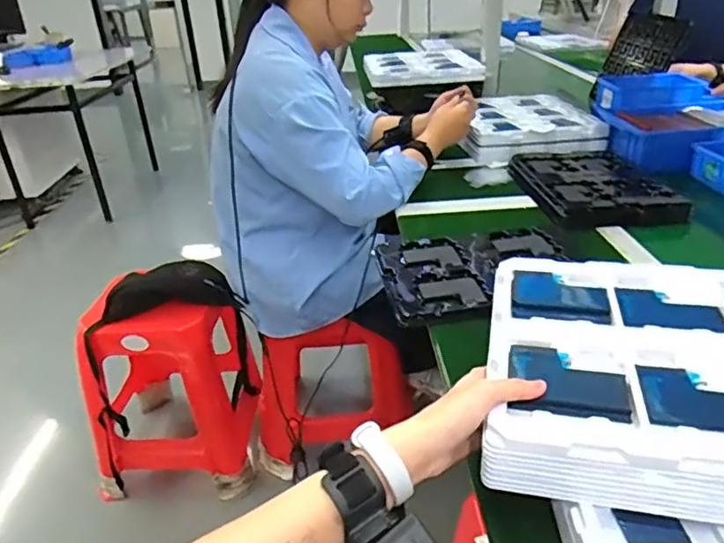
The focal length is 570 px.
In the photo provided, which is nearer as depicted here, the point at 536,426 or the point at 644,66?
the point at 536,426

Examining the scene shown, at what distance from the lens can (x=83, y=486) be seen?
242.0cm

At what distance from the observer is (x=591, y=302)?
575 millimetres

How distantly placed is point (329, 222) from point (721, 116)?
2.889ft

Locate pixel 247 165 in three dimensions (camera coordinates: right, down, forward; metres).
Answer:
(-0.221, -0.205, 1.100)

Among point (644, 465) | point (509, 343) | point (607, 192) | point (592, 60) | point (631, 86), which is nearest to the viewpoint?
point (644, 465)

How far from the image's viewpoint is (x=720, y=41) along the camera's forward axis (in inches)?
93.33

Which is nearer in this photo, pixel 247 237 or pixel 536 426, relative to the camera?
pixel 536 426

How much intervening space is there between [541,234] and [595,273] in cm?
29.1

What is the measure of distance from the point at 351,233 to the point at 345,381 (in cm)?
68.8

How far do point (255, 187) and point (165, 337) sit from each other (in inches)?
15.67

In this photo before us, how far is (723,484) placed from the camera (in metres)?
0.387

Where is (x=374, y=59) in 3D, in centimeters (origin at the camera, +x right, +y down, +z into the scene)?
(3.8, -63.4, 170.5)

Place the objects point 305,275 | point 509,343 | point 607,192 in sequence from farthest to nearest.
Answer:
point 305,275
point 607,192
point 509,343

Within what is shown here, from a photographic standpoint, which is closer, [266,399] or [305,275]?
[305,275]

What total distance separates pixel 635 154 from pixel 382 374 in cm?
70.6

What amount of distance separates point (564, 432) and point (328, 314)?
0.797 meters

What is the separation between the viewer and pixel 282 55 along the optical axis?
41.81 inches

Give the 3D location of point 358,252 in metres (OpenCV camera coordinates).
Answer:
(-0.008, -0.040, 1.180)

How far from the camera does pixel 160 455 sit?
135.2 cm

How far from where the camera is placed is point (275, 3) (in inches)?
44.04

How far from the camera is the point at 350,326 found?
126.8cm

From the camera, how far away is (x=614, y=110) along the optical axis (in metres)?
1.311
